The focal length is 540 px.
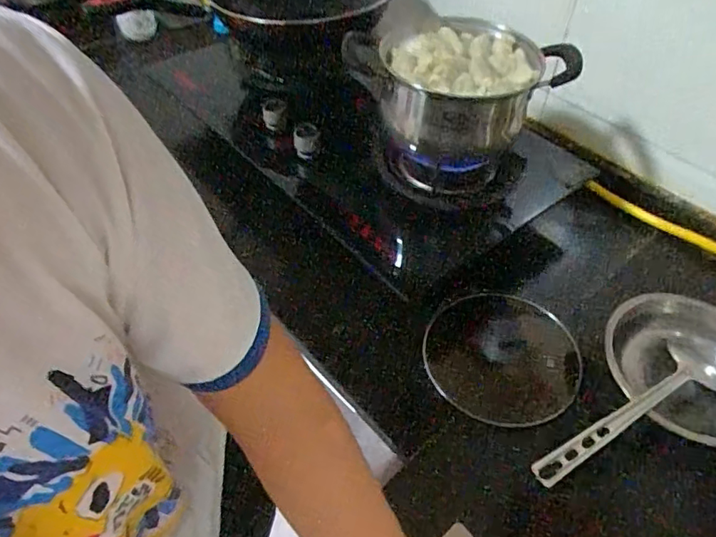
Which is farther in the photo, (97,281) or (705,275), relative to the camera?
(705,275)

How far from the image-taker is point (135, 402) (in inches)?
11.21

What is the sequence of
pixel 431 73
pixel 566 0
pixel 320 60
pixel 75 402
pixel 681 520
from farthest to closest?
pixel 566 0
pixel 320 60
pixel 431 73
pixel 681 520
pixel 75 402

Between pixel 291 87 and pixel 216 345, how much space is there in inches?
24.51

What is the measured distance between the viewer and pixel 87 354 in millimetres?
248

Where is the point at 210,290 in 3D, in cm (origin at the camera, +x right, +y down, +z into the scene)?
(-8.2, 1.2, 30.0)

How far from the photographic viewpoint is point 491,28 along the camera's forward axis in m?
0.768

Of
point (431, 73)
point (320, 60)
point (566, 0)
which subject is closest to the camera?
point (431, 73)

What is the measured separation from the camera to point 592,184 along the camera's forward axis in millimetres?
876

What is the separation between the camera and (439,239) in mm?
860

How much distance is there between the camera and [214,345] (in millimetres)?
324

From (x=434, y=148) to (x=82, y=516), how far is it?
60.7cm

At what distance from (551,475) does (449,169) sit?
1.377 feet

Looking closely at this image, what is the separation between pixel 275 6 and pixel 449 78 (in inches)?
26.93

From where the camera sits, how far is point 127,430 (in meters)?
0.272

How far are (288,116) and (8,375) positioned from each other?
0.728m

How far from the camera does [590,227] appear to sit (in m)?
0.920

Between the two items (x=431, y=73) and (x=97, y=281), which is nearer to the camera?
(x=97, y=281)

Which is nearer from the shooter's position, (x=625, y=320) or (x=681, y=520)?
(x=681, y=520)

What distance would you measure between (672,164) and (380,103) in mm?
472

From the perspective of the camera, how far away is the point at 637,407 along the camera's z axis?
0.592 metres

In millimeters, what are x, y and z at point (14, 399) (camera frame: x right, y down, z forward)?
(-138, 53, 216)

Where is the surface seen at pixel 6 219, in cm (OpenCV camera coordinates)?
(-13.4, -1.9, 20.4)
